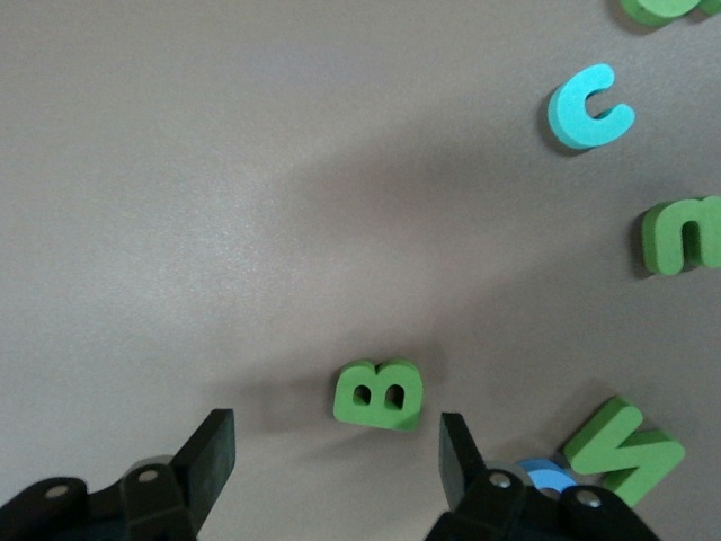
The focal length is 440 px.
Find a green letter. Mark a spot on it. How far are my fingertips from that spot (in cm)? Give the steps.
Where the fingertips would meet: pixel (336, 440), depth ≈ 16.4 cm
Green letter: pixel (362, 402), depth ≈ 16.1 cm
Forward = object depth - fingertip depth = 16.1 - 16.4 = -0.3 cm
Right of the fingertips ≈ 1.0 cm
Down from the fingertips ≈ -1.5 cm
Total distance = √(forward² + right² + down²) = √((-0.3)² + 1.0² + (-1.5)²) = 1.8 cm
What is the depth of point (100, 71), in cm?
15.1
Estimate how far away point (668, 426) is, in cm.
16.2
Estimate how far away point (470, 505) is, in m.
0.098
